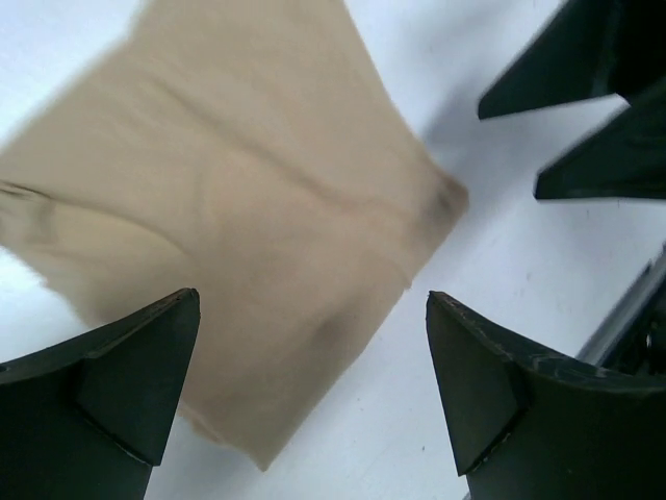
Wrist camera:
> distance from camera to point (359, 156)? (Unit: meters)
0.261m.
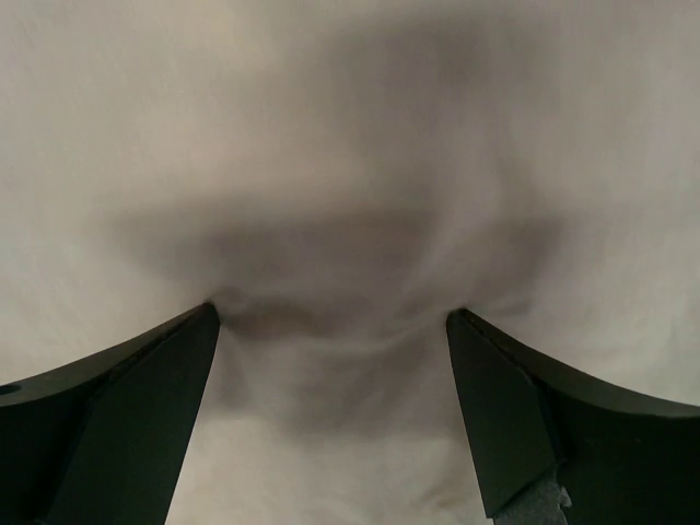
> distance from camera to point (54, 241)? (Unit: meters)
0.136m.
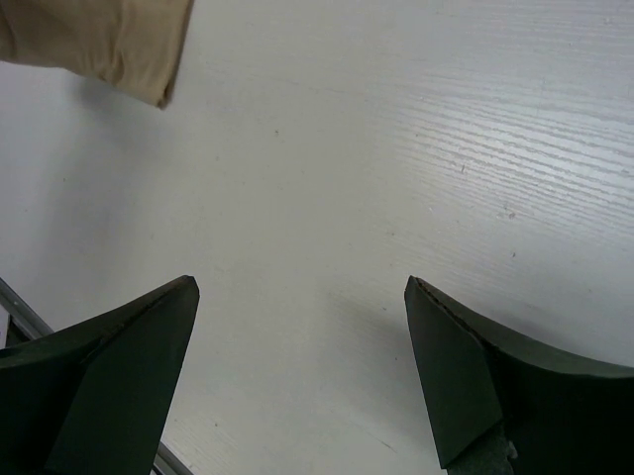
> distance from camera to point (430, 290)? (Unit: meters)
0.127m.
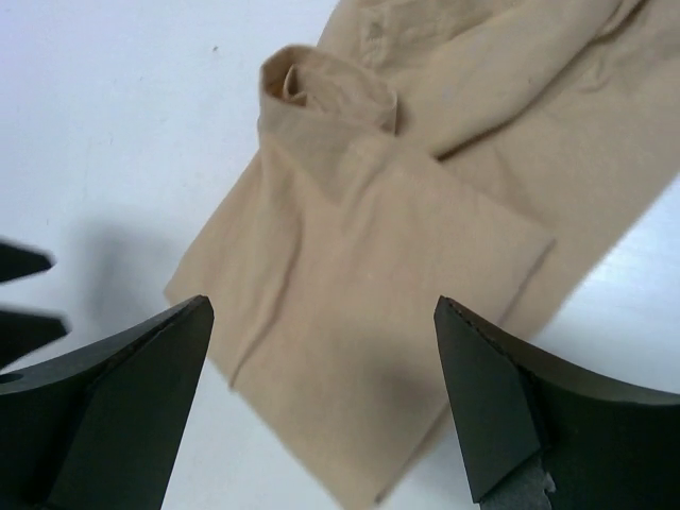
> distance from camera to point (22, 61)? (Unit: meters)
0.465m.
